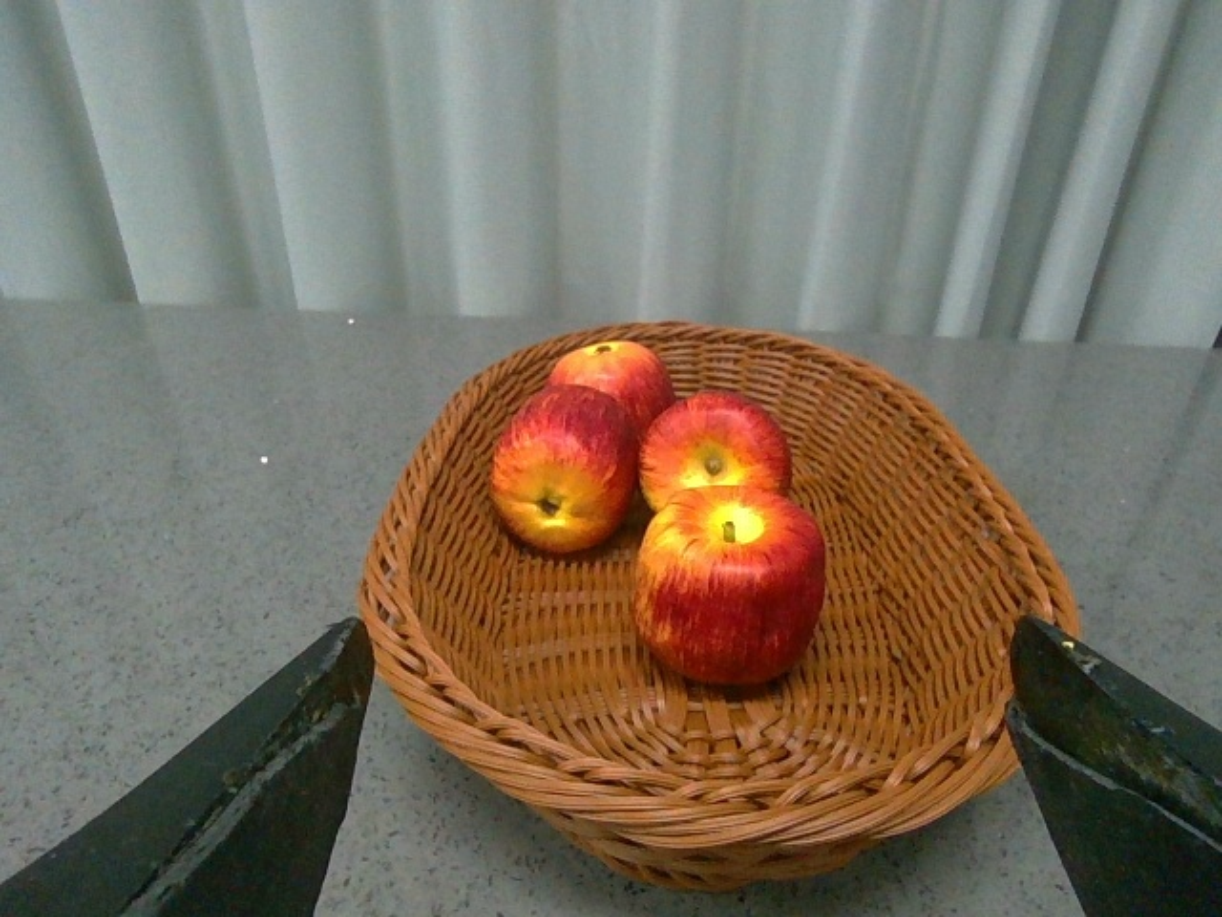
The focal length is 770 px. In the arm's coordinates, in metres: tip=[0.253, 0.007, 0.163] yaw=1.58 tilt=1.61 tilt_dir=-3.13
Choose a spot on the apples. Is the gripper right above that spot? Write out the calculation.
Apples: pixel (730, 583)
Spot straight below the gripper: below the image
Error right in the image ≈ 0.032 m
Error up in the image ≈ 0.119 m
Image right, in the arm's axes = (cos(yaw), sin(yaw)) = (cos(1.58), sin(1.58)) = (-0.009, 1.000)
Image up, in the arm's axes = (-sin(yaw), cos(yaw)) = (-1.000, -0.009)
Move = error right · image right + error up · image up = 0.032 · (-0.009, 1.000) + 0.119 · (-1.000, -0.009) = (-0.119, 0.031) m
Target = tip + move = (0.253, 0.007) + (-0.119, 0.031) = (0.134, 0.038) m
Distance to move = √((-0.119)² + 0.031²) = 0.123 m
Lined up (within 0.02 m)? 0.123 ≥ 0.02, so no
